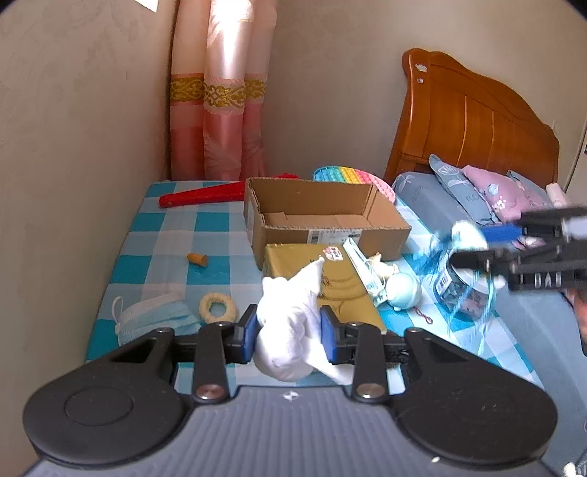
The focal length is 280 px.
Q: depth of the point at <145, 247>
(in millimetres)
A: Relative to the camera, the point at <145, 247> sits at a depth of 349 mm.
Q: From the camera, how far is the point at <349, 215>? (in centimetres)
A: In camera coordinates, the point at <349, 215> has a depth of 48.4 cm.
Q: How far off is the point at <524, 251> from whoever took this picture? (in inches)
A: The range from the camera to the point at <524, 251> is 5.4 in.
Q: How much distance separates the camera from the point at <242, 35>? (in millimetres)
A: Measured from the camera, the point at <242, 35> is 408 mm away.
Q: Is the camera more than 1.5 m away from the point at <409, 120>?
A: no
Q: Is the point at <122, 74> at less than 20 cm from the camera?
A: no
